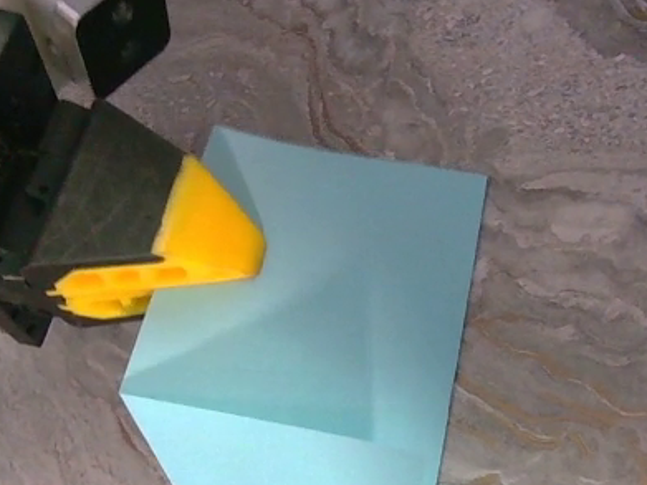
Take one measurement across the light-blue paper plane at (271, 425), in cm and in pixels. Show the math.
Actual size ≈ 9.7 cm
Opposite edges: (124, 400), (441, 454)
Size in the image = √((441 - 124)² + (454 - 400)²) = 322 px
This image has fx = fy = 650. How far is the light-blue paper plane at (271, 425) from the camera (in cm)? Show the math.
Depth = focal length · actual size / size in the image = 650 · 9.7 / 322 = 19.6 cm
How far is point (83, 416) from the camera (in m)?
0.273
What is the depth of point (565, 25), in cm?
23.8
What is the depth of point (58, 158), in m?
0.193
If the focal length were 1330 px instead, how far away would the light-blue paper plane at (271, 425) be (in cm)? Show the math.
Depth = focal length · actual size / size in the image = 1330 · 9.7 / 322 = 40.1 cm
